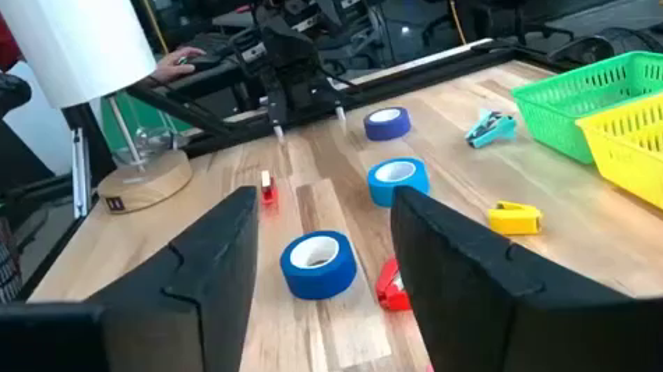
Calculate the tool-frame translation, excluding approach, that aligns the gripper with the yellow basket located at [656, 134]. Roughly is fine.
You'd move 12 inches to the right and 4 inches down.
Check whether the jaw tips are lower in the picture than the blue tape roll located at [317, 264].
No.
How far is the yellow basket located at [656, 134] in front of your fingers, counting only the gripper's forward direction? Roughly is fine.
Roughly 11 inches.
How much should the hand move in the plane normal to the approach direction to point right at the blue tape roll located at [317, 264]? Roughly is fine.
1 inch to the right, 7 inches down.
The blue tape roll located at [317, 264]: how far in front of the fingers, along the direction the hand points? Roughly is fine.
Roughly 9 inches.
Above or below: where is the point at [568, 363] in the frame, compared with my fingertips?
The point at [568, 363] appears below the fingertips in the frame.
